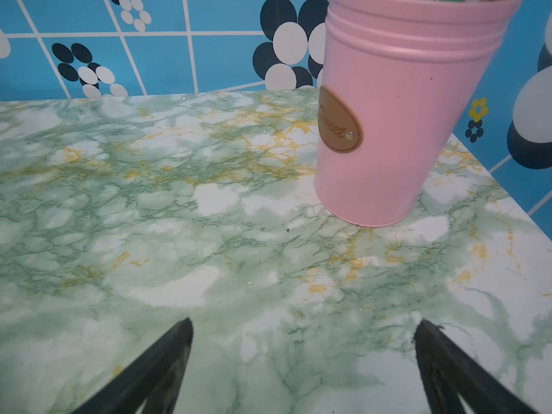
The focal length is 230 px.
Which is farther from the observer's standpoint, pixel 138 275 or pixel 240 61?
pixel 240 61

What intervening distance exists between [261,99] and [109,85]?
253mm

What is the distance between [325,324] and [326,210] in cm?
10.0

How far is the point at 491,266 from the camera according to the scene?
0.605 ft

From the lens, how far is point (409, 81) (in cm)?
12.5

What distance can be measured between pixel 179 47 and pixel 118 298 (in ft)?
1.16

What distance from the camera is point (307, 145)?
0.977 ft

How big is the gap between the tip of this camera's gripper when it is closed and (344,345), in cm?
8.1

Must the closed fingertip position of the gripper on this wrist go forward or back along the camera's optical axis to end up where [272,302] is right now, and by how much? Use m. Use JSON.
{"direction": "forward", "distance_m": 0.080}

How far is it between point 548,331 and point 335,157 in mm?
197

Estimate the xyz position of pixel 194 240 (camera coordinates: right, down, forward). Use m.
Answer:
(-0.070, 0.027, 0.212)

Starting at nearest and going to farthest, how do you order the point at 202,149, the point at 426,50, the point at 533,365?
the point at 426,50 < the point at 533,365 < the point at 202,149

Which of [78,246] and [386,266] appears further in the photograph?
[78,246]

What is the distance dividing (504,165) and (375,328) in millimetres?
296

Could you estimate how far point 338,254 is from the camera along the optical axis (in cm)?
19.8

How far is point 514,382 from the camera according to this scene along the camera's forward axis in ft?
0.45

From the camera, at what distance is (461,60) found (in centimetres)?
11.3

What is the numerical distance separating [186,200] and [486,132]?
409 millimetres

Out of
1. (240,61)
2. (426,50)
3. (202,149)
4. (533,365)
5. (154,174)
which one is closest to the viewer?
(426,50)

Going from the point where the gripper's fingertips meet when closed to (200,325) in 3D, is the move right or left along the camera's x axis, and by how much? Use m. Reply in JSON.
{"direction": "left", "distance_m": 0.061}

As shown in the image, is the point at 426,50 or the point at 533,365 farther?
the point at 533,365

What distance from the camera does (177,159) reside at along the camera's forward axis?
284 millimetres

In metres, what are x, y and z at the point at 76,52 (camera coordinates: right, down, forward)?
(-0.297, -0.216, 0.373)

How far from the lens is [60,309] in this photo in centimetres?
18.0

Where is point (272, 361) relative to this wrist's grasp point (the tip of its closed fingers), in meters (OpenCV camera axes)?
(-0.011, 0.044, 0.057)

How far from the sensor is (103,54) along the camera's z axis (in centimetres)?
37.5

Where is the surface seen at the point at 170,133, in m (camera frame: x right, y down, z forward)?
(-0.137, -0.091, 0.318)
